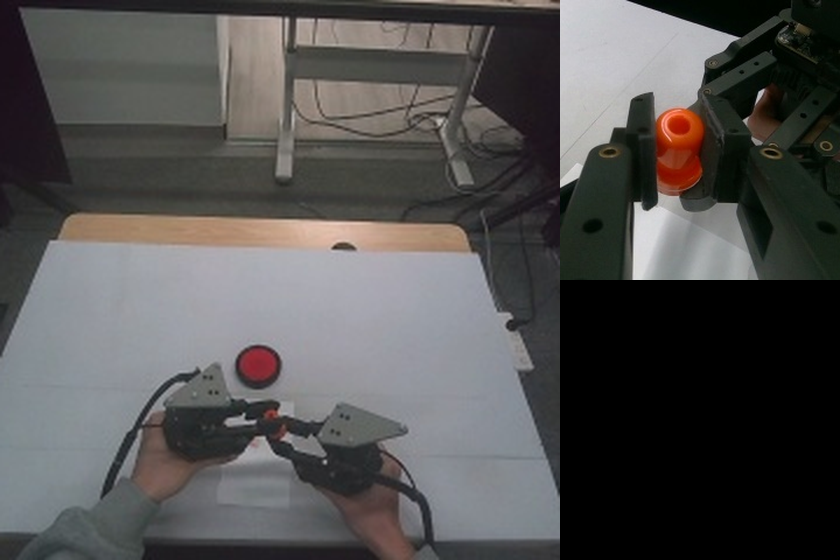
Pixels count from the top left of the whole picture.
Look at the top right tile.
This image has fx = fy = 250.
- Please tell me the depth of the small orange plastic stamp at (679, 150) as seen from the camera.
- 3.8 in
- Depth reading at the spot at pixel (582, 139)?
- 8.3 in
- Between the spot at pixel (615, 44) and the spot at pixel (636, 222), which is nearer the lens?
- The spot at pixel (636, 222)
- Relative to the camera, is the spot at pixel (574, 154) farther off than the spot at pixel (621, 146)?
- Yes
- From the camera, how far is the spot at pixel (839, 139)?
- 4.8 in
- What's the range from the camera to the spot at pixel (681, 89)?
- 11.9 in
